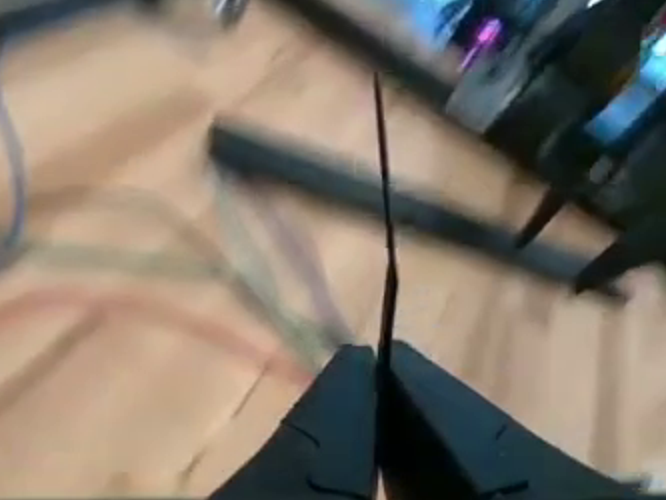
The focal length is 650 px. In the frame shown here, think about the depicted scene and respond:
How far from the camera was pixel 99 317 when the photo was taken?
1.099 feet

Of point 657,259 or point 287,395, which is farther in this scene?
point 657,259

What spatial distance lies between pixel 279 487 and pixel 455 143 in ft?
2.065

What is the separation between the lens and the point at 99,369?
0.315m

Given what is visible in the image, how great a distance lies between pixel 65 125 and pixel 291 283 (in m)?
0.180

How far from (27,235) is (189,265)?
3.56 inches

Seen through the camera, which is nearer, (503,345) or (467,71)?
(503,345)

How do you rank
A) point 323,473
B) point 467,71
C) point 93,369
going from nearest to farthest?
point 323,473
point 93,369
point 467,71

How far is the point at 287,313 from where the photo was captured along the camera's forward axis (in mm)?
396

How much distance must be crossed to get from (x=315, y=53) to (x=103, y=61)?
236 mm

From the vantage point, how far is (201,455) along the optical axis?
0.309 meters

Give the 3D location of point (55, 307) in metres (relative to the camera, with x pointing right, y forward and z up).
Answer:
(-0.142, 0.327, -0.029)

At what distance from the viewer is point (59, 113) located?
16.78 inches

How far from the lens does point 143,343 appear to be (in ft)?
1.101

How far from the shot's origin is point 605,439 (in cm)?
45.2

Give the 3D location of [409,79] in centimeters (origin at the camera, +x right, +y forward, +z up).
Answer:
(7.9, 68.4, 17.9)

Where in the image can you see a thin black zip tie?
[391,271]

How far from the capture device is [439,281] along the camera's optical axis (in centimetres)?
48.9
